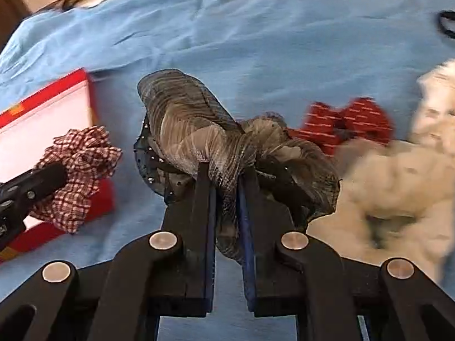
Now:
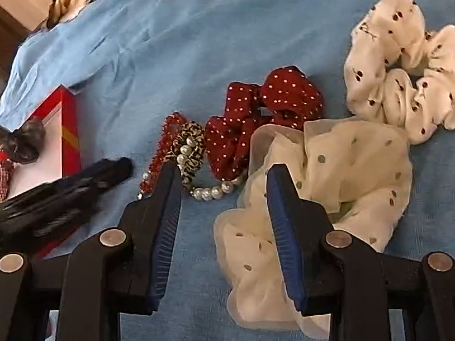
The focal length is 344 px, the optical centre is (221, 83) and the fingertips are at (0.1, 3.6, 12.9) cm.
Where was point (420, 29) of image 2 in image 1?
out of view
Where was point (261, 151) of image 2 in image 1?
[344, 162]
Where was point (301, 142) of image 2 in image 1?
[388, 157]
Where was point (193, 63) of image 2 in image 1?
[246, 78]
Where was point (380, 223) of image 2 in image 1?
[448, 226]
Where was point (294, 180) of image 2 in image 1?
[385, 186]
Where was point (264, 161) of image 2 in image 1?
[347, 170]
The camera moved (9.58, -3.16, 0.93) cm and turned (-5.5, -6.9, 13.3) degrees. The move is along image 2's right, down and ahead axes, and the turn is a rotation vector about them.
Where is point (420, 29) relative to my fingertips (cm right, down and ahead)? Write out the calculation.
Match in image 1: out of view, so can't triangulate
Depth ≈ 18.1 cm
Right of the camera ≈ 12.0 cm
Down from the camera ≈ -3.3 cm
Offset = (right, down, depth) - fingertips = (12.0, -3.3, 18.1) - (0.1, 3.6, 12.9) = (11.9, -6.9, 5.2) cm
Would closing now pinch that exact spot? no
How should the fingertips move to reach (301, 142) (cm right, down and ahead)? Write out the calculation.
Match in image 1: (388, 157)
Lens distortion: too large to triangulate
Depth ≈ 18.0 cm
Right of the camera ≈ 4.3 cm
Down from the camera ≈ 3.2 cm
Offset = (right, down, depth) - fingertips = (4.3, 3.2, 18.0) - (0.1, 3.6, 12.9) = (4.2, -0.4, 5.1) cm
Would closing now pinch that exact spot? no
